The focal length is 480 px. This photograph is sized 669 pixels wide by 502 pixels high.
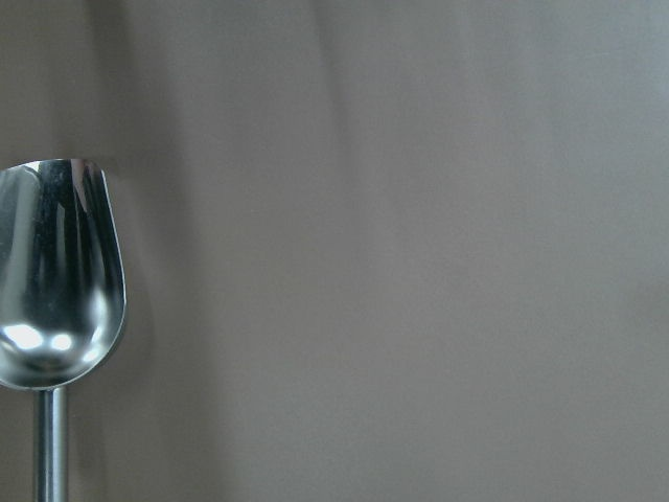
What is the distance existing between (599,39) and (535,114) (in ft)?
0.244

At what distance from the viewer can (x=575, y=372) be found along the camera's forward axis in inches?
14.17

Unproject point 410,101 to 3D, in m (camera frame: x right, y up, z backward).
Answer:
(0.053, 0.106, -0.347)

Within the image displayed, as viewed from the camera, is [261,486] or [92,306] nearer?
[92,306]

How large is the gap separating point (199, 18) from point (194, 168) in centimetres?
10.5

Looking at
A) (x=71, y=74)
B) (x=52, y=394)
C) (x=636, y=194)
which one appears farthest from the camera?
(x=636, y=194)

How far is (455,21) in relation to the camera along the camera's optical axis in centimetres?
34.8

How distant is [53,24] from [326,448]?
0.352 metres

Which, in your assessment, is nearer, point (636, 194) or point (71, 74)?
point (71, 74)

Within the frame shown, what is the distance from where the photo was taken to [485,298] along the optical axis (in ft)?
1.162

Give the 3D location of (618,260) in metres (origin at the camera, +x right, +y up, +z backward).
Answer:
(0.211, -0.009, -0.360)

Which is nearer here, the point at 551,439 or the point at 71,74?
the point at 71,74

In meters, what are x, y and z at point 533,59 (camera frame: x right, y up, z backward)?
(0.144, 0.139, -0.352)

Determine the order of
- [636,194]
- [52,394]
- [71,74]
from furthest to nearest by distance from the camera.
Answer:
[636,194]
[71,74]
[52,394]

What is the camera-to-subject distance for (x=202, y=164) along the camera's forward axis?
338 mm

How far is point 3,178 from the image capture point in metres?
0.308

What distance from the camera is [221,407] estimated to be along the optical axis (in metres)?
0.343

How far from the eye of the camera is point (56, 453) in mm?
289

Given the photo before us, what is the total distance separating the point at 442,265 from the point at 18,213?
11.26 inches

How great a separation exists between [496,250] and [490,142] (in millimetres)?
79

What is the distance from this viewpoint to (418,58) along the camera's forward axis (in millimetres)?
347

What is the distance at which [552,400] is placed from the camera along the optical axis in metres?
0.359

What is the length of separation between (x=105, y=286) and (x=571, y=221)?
0.328 metres
